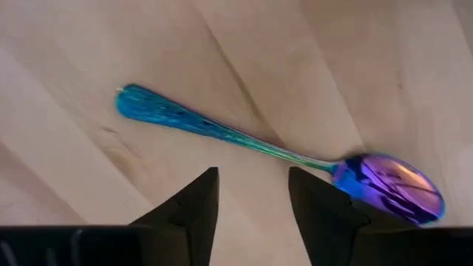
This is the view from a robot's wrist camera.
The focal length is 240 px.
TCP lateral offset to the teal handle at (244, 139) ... 5 mm to the left
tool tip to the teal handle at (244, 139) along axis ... 37 mm
